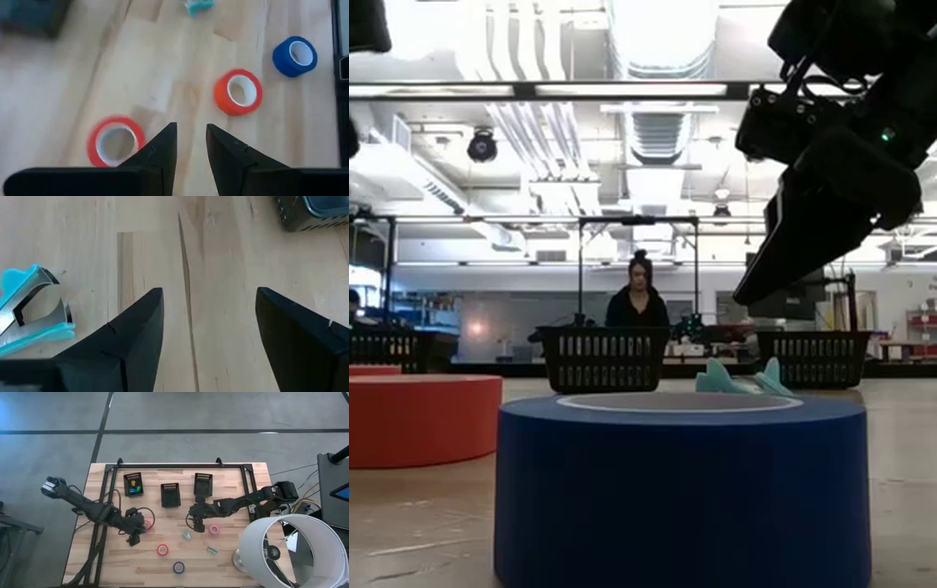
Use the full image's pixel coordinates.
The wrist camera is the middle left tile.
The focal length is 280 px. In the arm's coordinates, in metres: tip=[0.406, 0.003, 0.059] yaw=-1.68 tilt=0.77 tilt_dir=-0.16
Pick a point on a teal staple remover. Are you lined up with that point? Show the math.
Teal staple remover: pixel (18, 312)
Spot straight below the gripper: (201, 328)
Error right in the image ≈ -0.105 m
Error up in the image ≈ 0.005 m
Image right, in the arm's axes = (cos(yaw), sin(yaw)) = (cos(-1.68), sin(-1.68)) = (-0.109, -0.994)
Image up, in the arm's axes = (-sin(yaw), cos(yaw)) = (0.994, -0.109)
Move = error right × image right + error up × image up = -0.105 × (-0.109, -0.994) + 0.005 × (0.994, -0.109) = (0.016, 0.104) m
Goal = tip + move = (0.406, 0.003) + (0.016, 0.104) = (0.422, 0.107) m
Length of the move = √(0.016² + 0.104²) = 0.105 m
Lined up (within 0.02 m)? 0.105 ≥ 0.02, so no
